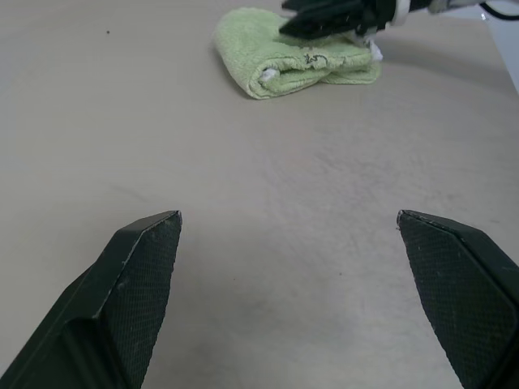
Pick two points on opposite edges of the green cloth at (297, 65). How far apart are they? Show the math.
Physical span ≈ 14.2 cm
Opposite edges: (215, 40), (357, 84)
Span in the image = √((357 − 215)² + (84 − 40)²) = 149 px
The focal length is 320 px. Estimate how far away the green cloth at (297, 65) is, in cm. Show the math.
Distance from the camera = focal length × physical span ÷ span in the image = 320 × 14.2 ÷ 149 = 30.5 cm
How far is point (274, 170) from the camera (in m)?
0.225
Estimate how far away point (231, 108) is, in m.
0.274
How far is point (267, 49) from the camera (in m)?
0.273
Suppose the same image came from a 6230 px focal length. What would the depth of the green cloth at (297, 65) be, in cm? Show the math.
Distance from the camera = focal length × physical span ÷ span in the image = 6230 × 14.2 ÷ 149 = 593.7 cm
